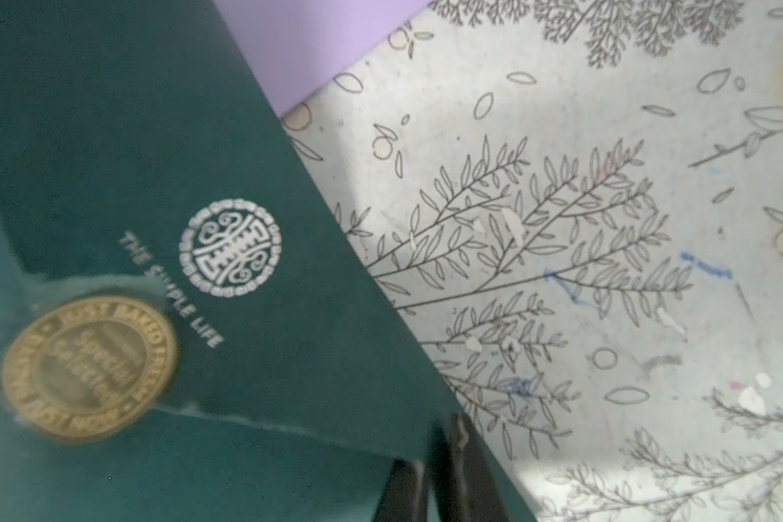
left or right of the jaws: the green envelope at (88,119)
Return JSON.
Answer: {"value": "left"}
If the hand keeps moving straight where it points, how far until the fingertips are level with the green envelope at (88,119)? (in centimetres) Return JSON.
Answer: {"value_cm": 1.8}
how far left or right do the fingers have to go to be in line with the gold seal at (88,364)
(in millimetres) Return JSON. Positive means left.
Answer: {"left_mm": 63}
